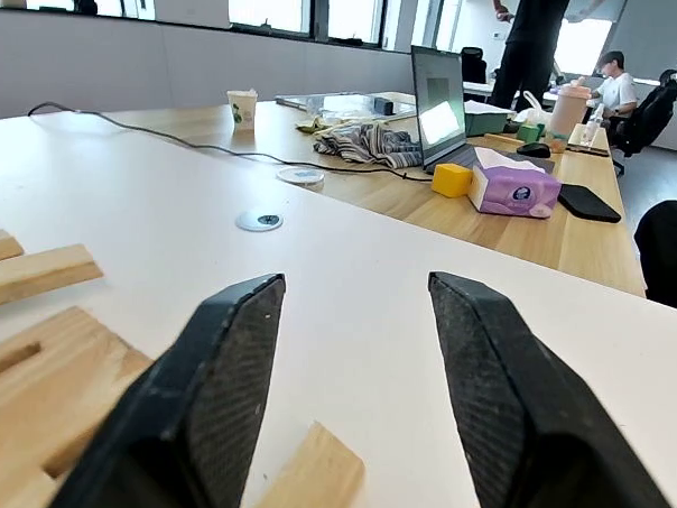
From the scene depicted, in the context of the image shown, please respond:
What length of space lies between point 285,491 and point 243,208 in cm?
39.3

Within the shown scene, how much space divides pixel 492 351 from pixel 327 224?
403 mm

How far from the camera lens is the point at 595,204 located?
61.6 cm

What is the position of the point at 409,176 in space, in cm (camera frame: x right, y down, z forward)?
(15.2, -16.5, 72.8)

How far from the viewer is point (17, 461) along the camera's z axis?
16.1 cm

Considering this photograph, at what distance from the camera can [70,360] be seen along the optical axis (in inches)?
8.27

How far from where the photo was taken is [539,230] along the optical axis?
0.522 metres

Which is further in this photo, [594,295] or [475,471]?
[594,295]

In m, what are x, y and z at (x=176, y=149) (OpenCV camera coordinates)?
(-0.325, -0.209, 0.711)

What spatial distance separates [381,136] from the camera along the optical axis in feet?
2.754

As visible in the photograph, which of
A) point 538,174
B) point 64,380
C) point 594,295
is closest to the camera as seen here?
point 64,380

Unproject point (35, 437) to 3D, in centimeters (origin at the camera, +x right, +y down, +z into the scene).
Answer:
(-15.0, 9.1, 17.0)

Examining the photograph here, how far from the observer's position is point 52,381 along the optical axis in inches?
7.75

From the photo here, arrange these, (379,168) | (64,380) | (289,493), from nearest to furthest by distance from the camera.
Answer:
(289,493), (64,380), (379,168)

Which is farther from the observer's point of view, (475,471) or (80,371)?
(80,371)

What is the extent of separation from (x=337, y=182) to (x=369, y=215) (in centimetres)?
19.8

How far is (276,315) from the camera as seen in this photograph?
9.6 centimetres

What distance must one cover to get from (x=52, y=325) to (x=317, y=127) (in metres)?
0.921

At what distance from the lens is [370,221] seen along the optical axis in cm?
47.4

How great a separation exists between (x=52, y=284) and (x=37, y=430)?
0.514 ft

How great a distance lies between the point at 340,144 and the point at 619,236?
1.896ft

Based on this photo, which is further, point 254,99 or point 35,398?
point 254,99

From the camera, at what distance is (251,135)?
922 millimetres
